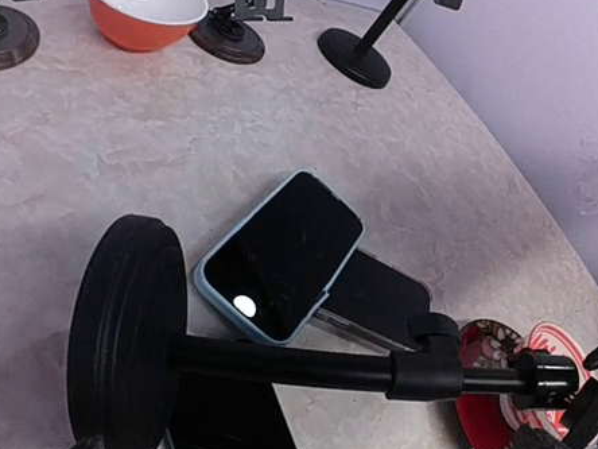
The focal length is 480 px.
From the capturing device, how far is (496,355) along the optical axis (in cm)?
40.2

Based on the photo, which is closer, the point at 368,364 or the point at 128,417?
the point at 128,417

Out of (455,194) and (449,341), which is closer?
(449,341)

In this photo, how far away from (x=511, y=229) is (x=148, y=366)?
0.531m

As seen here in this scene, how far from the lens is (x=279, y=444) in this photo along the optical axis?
25.4 cm

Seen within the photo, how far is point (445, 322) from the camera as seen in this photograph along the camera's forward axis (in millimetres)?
216

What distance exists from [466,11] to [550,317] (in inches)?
23.68

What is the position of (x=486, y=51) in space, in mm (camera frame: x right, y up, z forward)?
(348, 322, 800)

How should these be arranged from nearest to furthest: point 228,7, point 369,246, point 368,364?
point 368,364 < point 369,246 < point 228,7

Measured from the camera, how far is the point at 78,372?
0.473 feet

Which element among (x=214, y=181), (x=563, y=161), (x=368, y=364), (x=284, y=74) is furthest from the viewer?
(x=563, y=161)

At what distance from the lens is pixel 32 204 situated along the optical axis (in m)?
0.271

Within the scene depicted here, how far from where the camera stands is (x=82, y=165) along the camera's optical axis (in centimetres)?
30.8

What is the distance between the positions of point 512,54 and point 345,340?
0.675 metres

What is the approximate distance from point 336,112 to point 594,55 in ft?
1.607

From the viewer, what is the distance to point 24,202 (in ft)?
0.881

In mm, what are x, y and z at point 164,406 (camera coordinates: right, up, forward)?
(-60, -81, 197)

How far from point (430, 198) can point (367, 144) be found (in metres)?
0.092

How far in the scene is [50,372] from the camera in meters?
0.221

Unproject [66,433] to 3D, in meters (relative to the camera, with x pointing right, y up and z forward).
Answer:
(-0.119, -0.106, 0.207)

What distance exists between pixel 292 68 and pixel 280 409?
0.390 metres

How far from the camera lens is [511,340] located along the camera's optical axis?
16.30 inches
